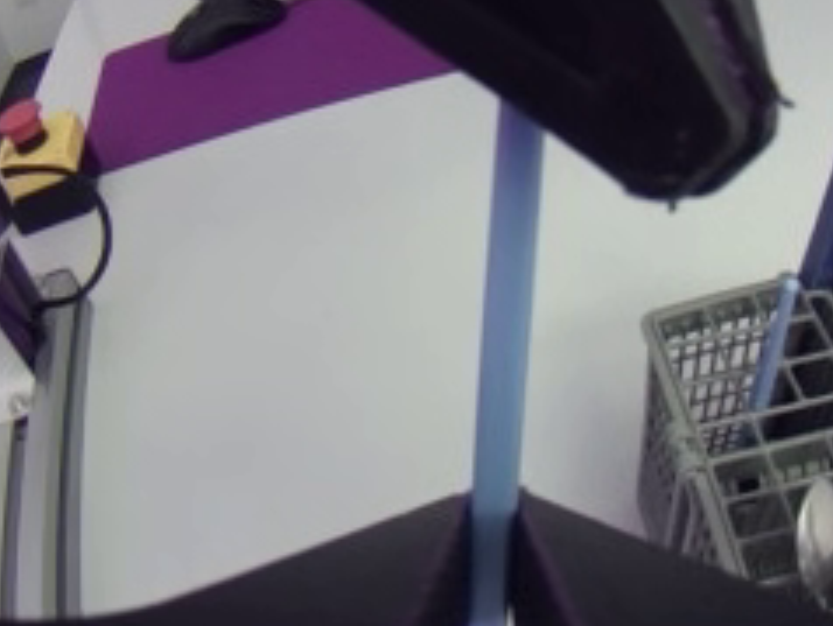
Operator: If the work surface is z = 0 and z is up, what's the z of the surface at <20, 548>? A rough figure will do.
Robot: 40 millimeters
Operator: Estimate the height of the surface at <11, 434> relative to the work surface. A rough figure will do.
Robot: 40 millimeters
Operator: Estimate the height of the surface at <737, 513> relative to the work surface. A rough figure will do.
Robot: 119 millimeters
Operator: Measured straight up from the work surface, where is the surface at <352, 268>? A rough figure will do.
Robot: 0 millimeters
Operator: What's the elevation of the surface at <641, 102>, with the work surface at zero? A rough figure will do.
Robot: 298 millimeters
